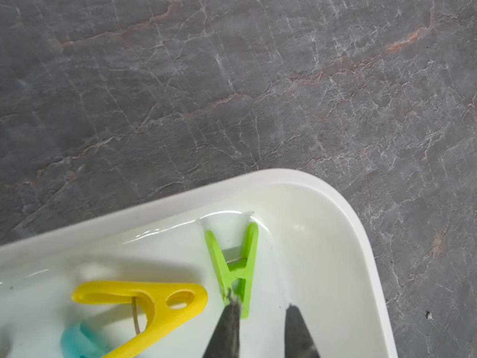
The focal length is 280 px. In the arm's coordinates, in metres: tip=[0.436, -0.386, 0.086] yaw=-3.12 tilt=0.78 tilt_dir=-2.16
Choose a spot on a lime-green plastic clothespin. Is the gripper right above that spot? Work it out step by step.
Lime-green plastic clothespin: pixel (233, 265)
Where the gripper would land: (201, 274)
Offset right in the picture: about 0.017 m
Offset up in the picture: about 0.004 m
Picture right, in the arm's axes = (cos(yaw), sin(yaw)) = (cos(-3.12), sin(-3.12)) = (-1.000, -0.022)
Picture up, in the arm's axes = (-sin(yaw), cos(yaw)) = (0.022, -1.000)
Move = offset right * picture right + offset up * picture up = 0.017 * (-1.000, -0.022) + 0.004 * (0.022, -1.000) = (-0.017, -0.004) m
Target = tip + move = (0.436, -0.386) + (-0.017, -0.004) = (0.419, -0.390) m
Distance to move = sqrt((-0.017)^2 + (-0.004)^2) = 0.017 m
Lined up (within 0.02 m)? 0.017 < 0.02, so yes
